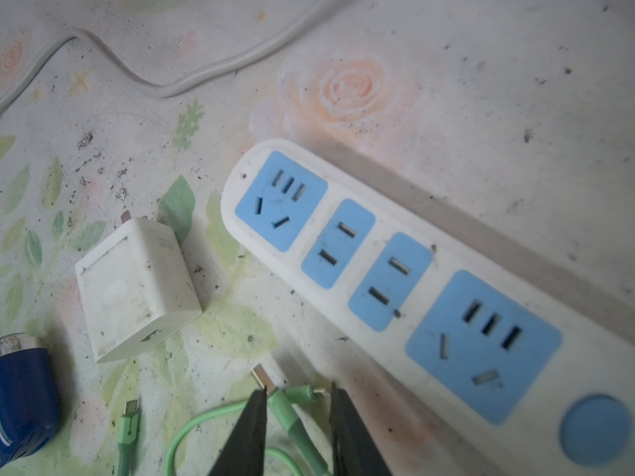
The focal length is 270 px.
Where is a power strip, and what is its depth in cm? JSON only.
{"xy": [563, 402], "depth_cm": 8.0}
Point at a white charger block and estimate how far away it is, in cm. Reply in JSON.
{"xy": [135, 283], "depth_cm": 13.9}
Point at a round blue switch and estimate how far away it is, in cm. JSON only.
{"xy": [595, 428], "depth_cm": 7.7}
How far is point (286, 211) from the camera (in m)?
0.12
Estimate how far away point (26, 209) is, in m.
0.23
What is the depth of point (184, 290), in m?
0.15
